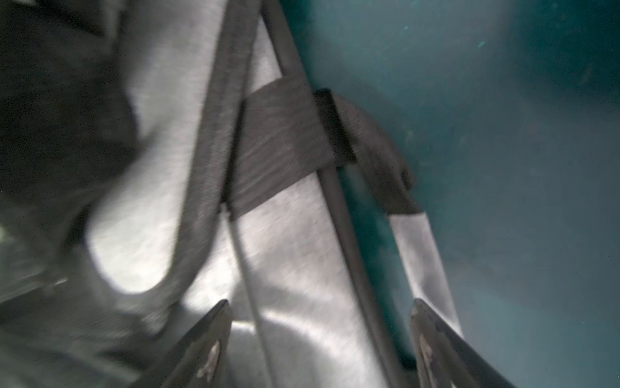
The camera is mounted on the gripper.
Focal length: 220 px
Prompt: Is the robot's tool lined up with the black strap, allowing 4cm of error? True or false?
Response: false

Prompt: Would the black strap remain out ahead of the end effector after it moves 0.9cm forward? True or false?
Response: true

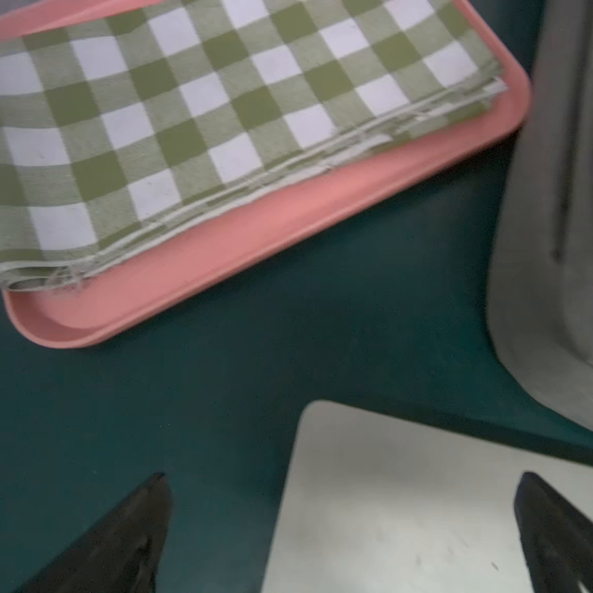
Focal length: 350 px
Prompt: Would the cloth seen at 199,119 remain out ahead of the end effector after it moves 39cm forward? True or false?
Response: false

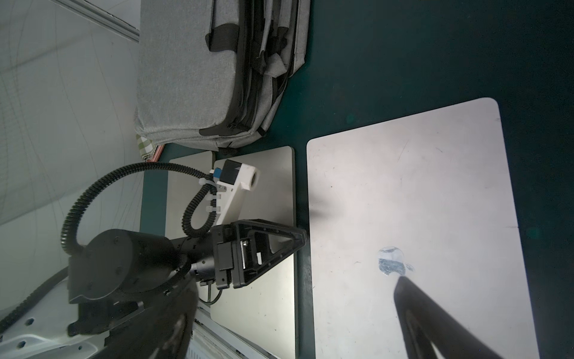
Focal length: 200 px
Prompt: Would the silver laptop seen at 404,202 remain out ahead of the end effector after it moves 20cm forward? True or false?
Response: false

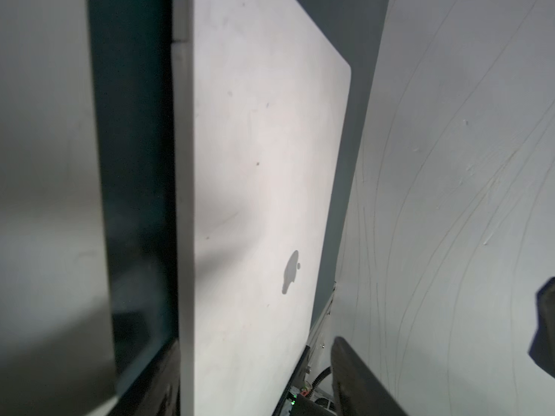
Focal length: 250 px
Prompt: Would the silver laptop seen at 258,170 remain out ahead of the end effector after it moves 9cm forward? True or false?
Response: false

